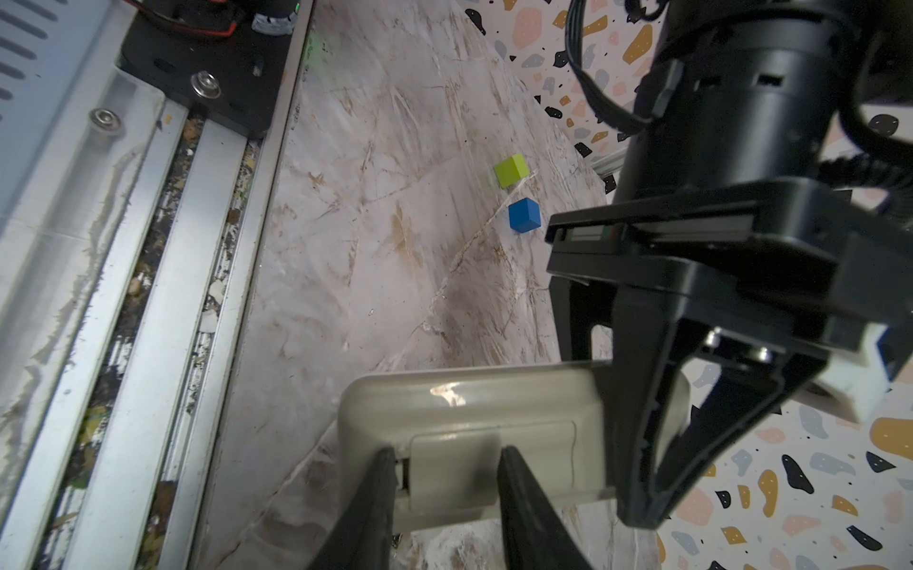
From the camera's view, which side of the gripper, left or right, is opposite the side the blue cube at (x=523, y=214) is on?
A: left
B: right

A

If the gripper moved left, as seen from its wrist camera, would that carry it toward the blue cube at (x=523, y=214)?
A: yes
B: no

B

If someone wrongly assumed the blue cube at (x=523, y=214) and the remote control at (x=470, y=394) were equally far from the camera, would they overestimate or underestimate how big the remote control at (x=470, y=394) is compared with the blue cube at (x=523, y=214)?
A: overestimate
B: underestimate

A

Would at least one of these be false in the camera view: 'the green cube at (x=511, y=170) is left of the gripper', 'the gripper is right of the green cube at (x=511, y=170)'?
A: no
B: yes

B

